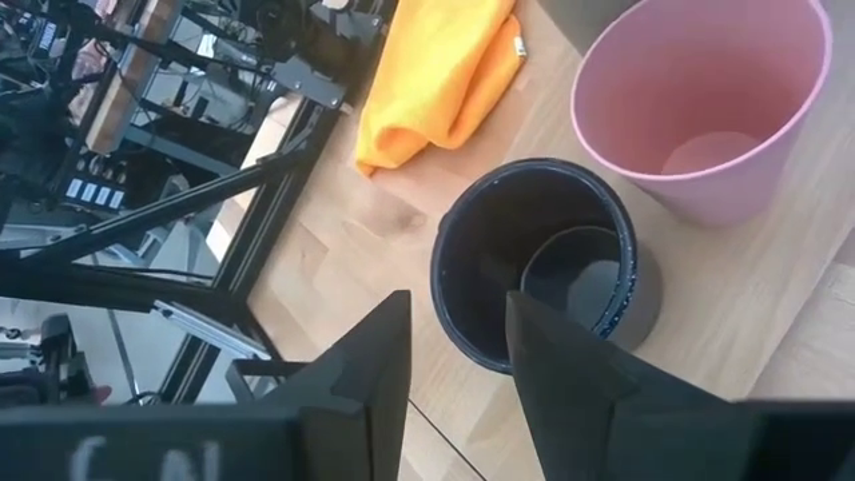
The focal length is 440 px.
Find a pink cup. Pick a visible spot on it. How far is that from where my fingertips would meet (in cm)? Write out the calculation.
Where the fingertips would meet: at (468, 314), depth ≈ 10.9 cm
Pink cup: at (704, 68), depth ≈ 20.5 cm
Ahead = object depth − fingertip depth = 20.5 − 10.9 = 9.6 cm
Right of the fingertips ≈ 12.1 cm
Down from the fingertips ≈ -10.0 cm
Total distance = √(ahead² + right² + down²) = √(9.6² + 12.1² + (-10.0)²) = 18.4 cm
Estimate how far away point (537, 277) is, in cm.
29.4
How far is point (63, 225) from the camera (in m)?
1.588
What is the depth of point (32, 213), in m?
1.526
